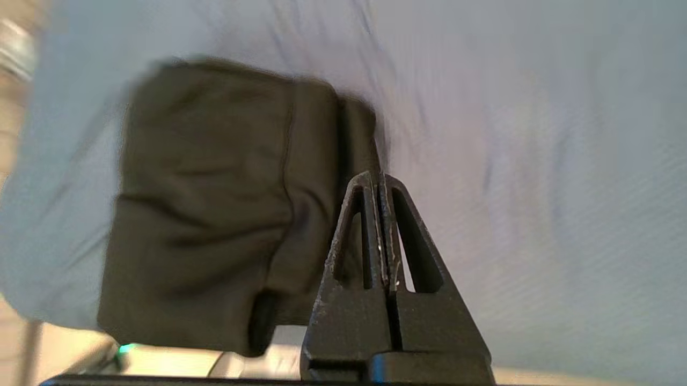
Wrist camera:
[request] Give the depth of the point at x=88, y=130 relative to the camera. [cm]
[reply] 51.0 centimetres
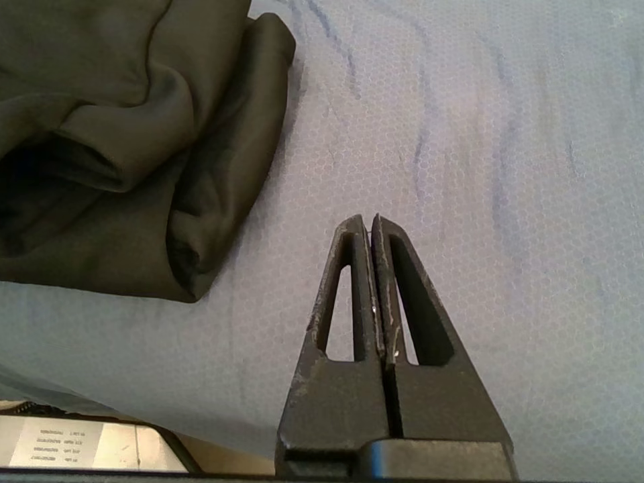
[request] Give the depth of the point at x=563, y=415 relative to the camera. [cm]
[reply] 27.6 centimetres
